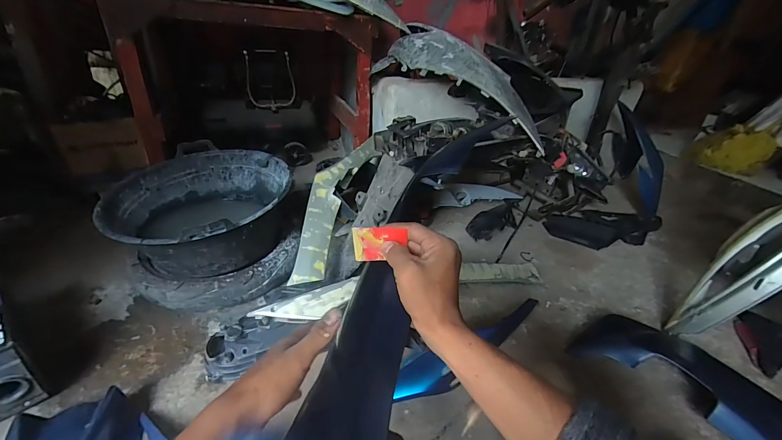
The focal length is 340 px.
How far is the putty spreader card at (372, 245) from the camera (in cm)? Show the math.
Edge pixels: (353, 245), (408, 241)
Real size: about 5.9 cm
Size in the image = sqrt((408 - 353)^2 + (245 - 241)^2) = 55 px
Depth = focal length * real size / size in the image = 340 * 5.9 / 55 = 36.5 cm
